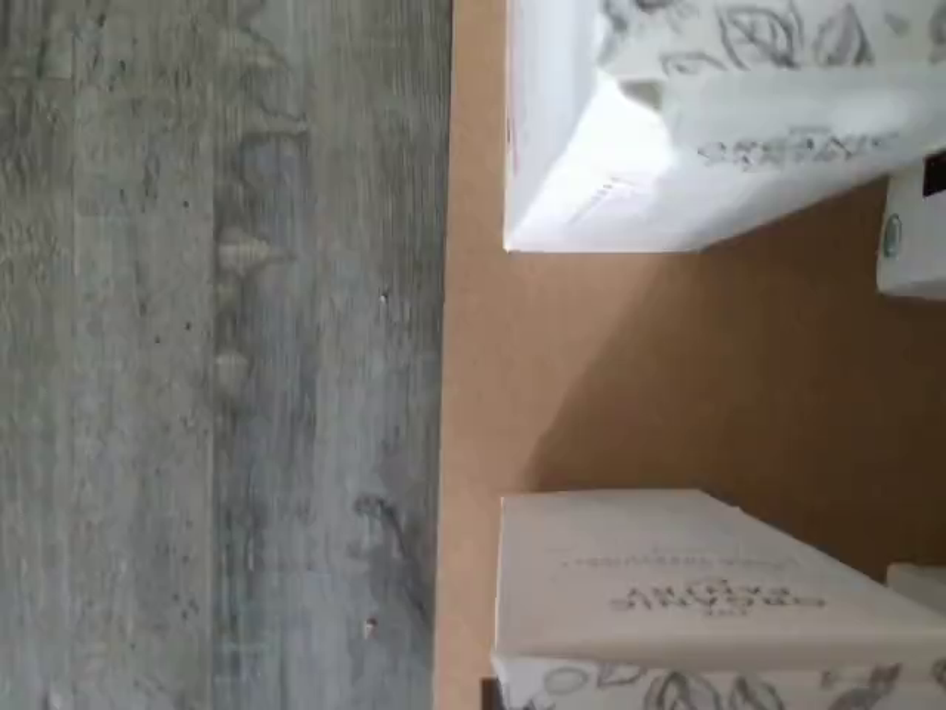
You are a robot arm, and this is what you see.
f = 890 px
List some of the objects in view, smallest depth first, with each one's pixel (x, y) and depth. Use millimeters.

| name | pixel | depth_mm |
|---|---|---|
| white carton box | [710, 122] | 124 |
| white carton box | [912, 249] | 276 |
| brown cardboard sheet | [766, 372] | 302 |

